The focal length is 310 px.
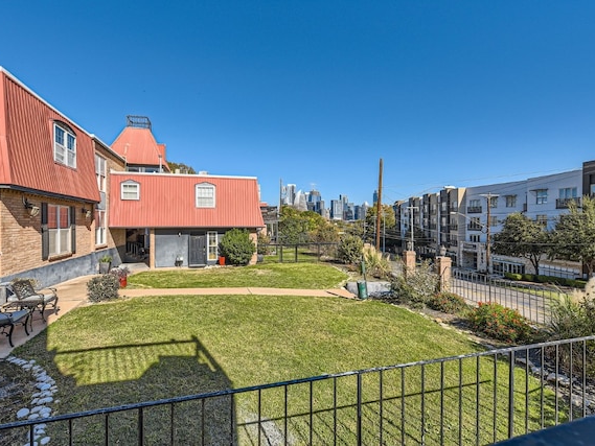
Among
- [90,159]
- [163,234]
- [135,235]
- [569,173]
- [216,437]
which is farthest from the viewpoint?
[569,173]

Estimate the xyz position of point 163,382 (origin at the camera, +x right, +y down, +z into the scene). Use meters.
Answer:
(-2.11, 2.52, 4.77)

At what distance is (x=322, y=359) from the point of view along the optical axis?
5.94 m

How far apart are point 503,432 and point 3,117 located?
546 inches

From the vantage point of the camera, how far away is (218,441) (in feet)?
11.9

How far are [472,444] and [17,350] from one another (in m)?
7.78

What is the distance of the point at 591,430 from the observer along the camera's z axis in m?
1.04

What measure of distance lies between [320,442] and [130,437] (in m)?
2.30

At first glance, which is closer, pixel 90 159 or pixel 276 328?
pixel 276 328

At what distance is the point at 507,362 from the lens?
6.64 m

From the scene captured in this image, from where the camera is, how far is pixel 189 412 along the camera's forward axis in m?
4.17

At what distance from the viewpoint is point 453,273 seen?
15533mm

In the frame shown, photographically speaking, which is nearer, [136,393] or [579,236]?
[136,393]

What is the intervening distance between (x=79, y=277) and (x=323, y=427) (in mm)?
13873

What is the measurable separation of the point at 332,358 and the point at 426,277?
6.06m

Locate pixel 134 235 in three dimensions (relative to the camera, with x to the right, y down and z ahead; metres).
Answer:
(-12.65, 0.99, 23.35)

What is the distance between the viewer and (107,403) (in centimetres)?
412

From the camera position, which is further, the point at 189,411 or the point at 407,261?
the point at 407,261

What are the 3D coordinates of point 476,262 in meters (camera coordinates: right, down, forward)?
(25.66, 5.75, 45.07)

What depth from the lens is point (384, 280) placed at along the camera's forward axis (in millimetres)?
14139

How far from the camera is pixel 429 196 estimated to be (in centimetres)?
5811

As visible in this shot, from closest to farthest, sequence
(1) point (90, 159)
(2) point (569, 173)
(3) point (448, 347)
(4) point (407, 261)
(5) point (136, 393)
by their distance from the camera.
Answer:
(5) point (136, 393) < (3) point (448, 347) < (4) point (407, 261) < (1) point (90, 159) < (2) point (569, 173)

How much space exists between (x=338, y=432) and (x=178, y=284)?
10.1 meters
